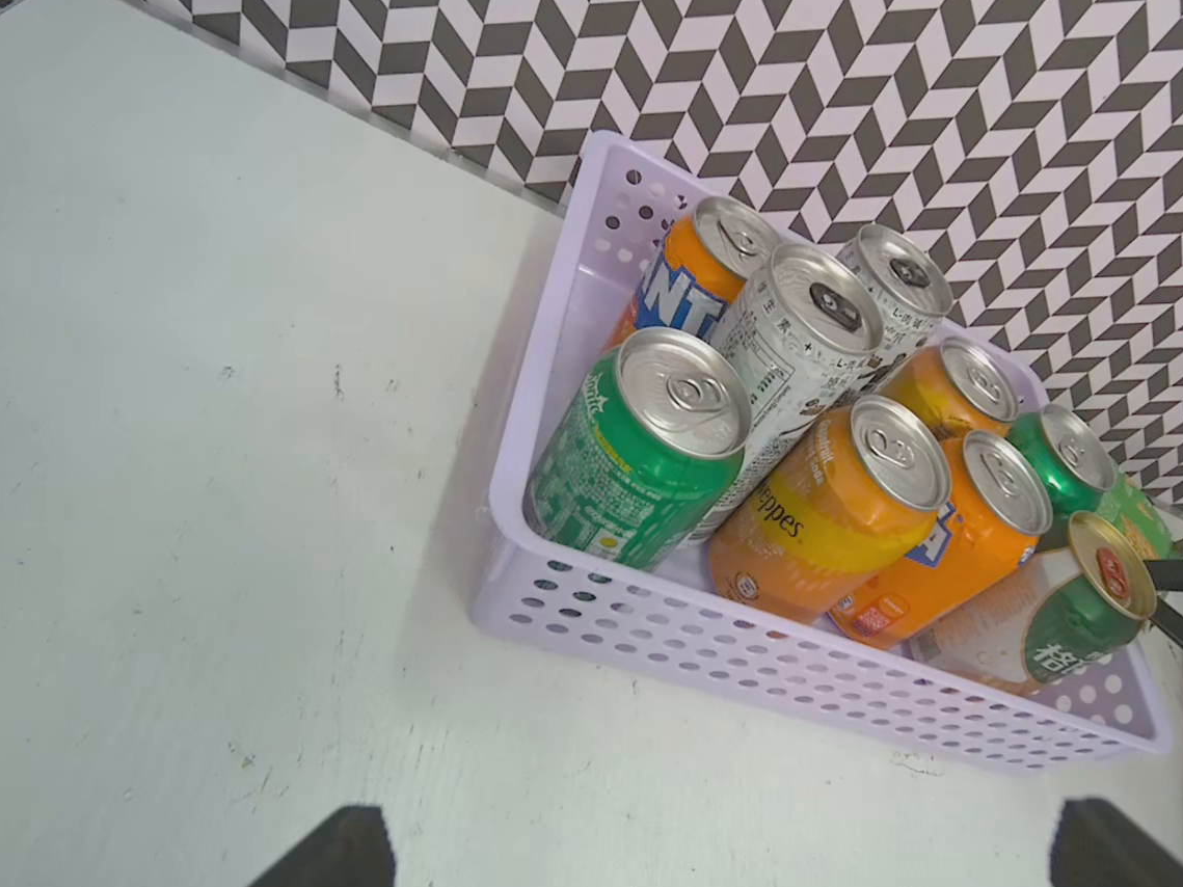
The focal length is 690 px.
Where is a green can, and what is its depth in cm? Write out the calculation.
Location: (640, 463)
Edge pixels: (569, 408), (721, 492)
Span in the image = sqrt((721 - 569)^2 + (492 - 408)^2) = 174 px
Actual span ≈ 6.4 cm
Depth = focal length * actual span / span in the image = 690 * 6.4 / 174 = 25.4 cm
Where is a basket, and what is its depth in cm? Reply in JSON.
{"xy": [646, 623], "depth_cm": 27.4}
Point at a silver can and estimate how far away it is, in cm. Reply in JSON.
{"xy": [799, 329], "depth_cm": 27.4}
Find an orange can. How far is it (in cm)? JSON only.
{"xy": [854, 493], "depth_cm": 29.5}
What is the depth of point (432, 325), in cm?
35.9
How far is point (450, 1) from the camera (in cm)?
39.1
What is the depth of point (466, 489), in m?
0.321
